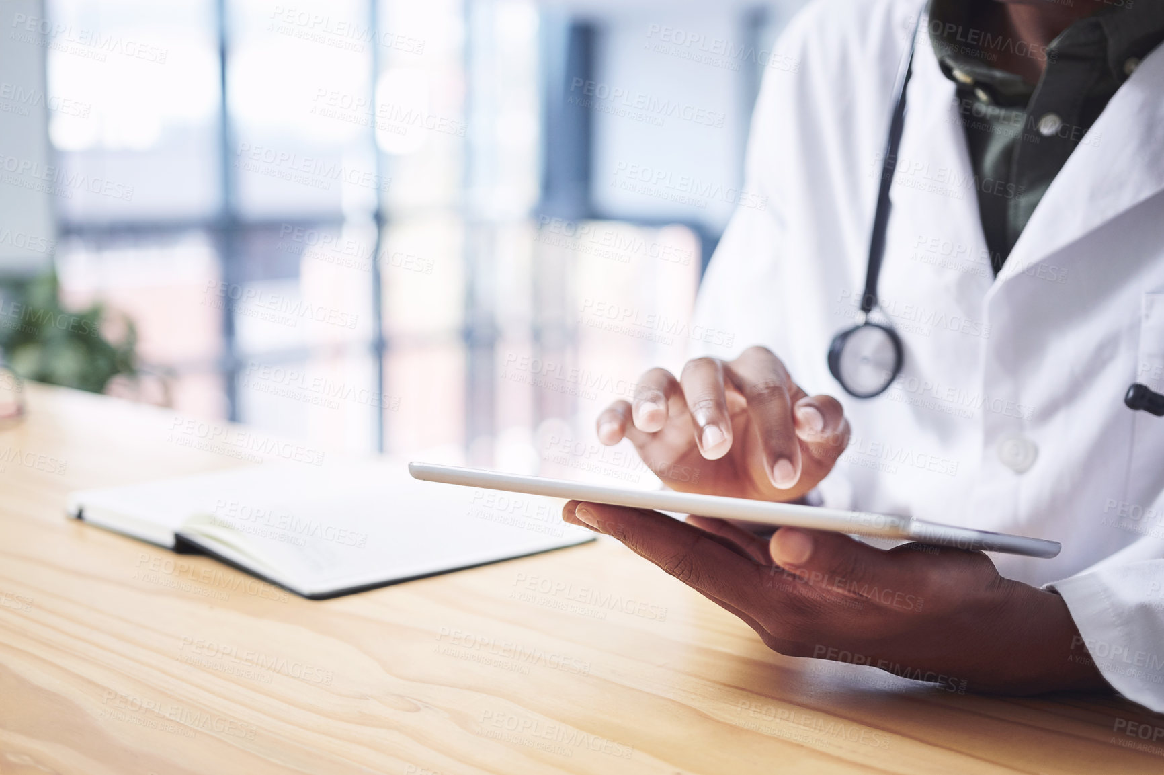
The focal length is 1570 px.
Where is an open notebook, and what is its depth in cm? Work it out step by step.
Location: (330, 521)
Edge pixels: (69, 512), (590, 536)
Size in pixels = √((590 - 69)² + (536 - 512)²) = 522 px
Real size ≈ 24.8 cm
Distance = focal length × real size / size in pixels = 1570 × 24.8 / 522 = 74.6 cm
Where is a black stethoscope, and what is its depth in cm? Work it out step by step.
Location: (867, 339)
Edge pixels: (860, 394), (920, 17)
Size in pixels = √((920 - 860)² + (394 - 17)²) = 382 px
Real size ≈ 19.1 cm
Distance = focal length × real size / size in pixels = 1570 × 19.1 / 382 = 78.5 cm
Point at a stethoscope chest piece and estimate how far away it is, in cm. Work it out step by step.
Location: (866, 359)
Edge pixels: (841, 384), (894, 331)
Size in pixels = √((894 - 841)² + (384 - 331)²) = 75 px
Real size ≈ 3.8 cm
Distance = focal length × real size / size in pixels = 1570 × 3.8 / 75 = 79.5 cm
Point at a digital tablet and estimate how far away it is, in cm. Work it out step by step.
Location: (744, 510)
Edge pixels: (408, 468), (1060, 547)
Size in pixels = √((1060 - 408)² + (547 - 468)²) = 657 px
Real size ≈ 22.3 cm
Distance = focal length × real size / size in pixels = 1570 × 22.3 / 657 = 53.3 cm
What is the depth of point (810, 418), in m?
0.63
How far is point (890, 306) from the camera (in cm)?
79.4
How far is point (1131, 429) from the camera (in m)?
0.72
